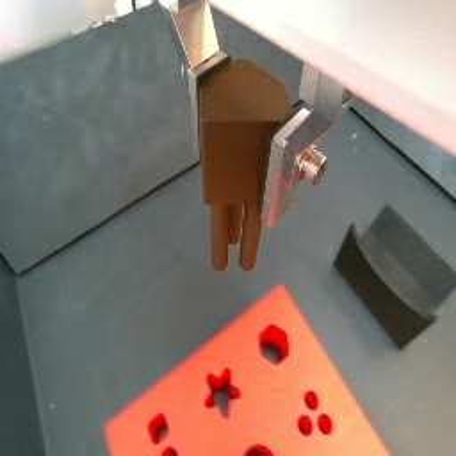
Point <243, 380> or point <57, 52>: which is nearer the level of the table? It's point <243, 380>.
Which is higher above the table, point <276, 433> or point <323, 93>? It's point <323, 93>.
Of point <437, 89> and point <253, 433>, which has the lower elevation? Point <253, 433> is lower.
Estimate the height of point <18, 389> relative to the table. Its height is 2.6 cm.
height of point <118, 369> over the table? Its height is 0.0 cm.
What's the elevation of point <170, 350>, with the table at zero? It's 0.0 cm up.
